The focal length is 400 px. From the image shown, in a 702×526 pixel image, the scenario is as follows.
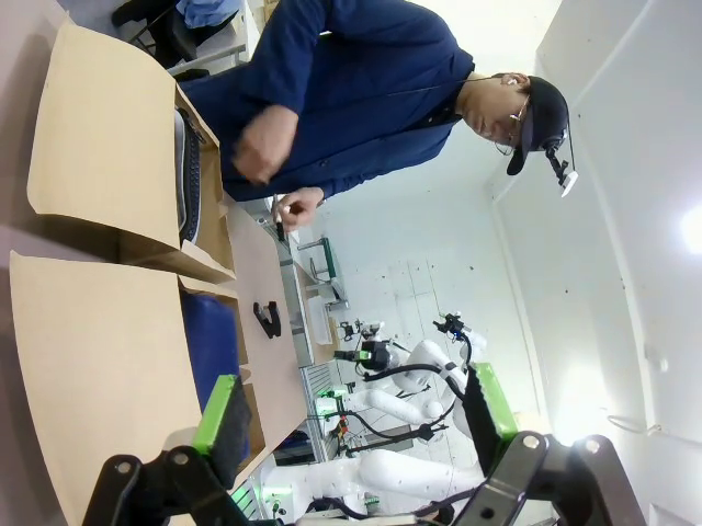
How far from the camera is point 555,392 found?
9.188 feet

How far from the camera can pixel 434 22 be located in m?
0.62

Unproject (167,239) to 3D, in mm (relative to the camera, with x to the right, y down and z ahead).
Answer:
(-186, -30, 375)

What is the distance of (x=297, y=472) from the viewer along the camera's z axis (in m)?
1.00

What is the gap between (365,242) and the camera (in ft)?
12.36

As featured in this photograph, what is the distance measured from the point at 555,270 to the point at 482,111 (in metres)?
2.39

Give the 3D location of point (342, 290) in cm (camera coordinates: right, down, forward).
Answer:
(-7.1, 19.5, 352.8)

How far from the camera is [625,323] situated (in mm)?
1911

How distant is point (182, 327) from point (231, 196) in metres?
0.58

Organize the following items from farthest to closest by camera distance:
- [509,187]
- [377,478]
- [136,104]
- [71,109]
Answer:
[509,187]
[377,478]
[136,104]
[71,109]

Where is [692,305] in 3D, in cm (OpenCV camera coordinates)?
(158.4, 16.8, 135.1)

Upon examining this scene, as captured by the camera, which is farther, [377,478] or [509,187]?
[509,187]

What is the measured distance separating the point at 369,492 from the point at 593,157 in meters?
2.18

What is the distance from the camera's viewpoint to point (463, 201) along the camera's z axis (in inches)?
148.11

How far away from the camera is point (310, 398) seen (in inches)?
83.41

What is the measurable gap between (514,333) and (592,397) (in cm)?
117.4

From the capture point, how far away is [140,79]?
357 mm

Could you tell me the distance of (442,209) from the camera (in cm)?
376.4

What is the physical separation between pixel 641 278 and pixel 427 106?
177.2 centimetres

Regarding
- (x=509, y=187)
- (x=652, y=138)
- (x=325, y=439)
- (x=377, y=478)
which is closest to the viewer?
(x=377, y=478)

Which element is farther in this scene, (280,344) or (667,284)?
(667,284)

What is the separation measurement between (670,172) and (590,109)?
0.74 m

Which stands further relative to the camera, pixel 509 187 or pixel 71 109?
pixel 509 187
